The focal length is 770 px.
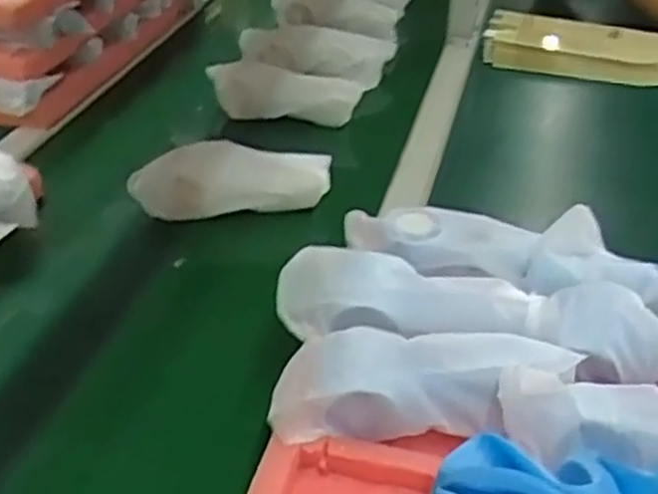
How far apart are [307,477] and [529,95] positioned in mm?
755

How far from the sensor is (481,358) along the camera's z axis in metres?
0.50

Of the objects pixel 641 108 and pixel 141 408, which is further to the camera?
pixel 641 108

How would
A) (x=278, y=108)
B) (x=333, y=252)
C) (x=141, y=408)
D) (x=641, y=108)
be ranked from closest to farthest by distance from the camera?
(x=333, y=252) < (x=141, y=408) < (x=278, y=108) < (x=641, y=108)

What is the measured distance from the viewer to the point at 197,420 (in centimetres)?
75.3

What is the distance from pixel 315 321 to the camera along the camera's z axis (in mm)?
548

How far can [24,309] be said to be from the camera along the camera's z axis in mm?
732

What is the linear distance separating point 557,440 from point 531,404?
0.03 meters

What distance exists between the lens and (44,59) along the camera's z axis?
2.862 feet

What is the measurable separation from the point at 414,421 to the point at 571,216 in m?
0.23

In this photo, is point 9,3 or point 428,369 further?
point 9,3

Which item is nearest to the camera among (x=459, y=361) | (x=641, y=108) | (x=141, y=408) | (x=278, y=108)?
(x=459, y=361)

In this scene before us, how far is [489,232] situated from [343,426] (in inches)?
8.57

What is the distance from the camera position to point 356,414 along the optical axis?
49.5 cm

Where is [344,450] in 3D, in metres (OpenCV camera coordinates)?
(0.010, 0.131, 0.493)

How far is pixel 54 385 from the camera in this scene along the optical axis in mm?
669

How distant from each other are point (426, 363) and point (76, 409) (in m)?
0.35

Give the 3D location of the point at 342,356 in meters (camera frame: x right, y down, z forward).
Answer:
(0.009, 0.073, 0.514)

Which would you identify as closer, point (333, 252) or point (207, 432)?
point (333, 252)

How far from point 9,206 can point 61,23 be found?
27.5 centimetres

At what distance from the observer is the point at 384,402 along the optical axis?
1.609 feet

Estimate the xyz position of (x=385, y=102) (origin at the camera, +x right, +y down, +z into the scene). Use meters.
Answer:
(0.075, -0.192, 1.017)

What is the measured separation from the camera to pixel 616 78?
1.06m
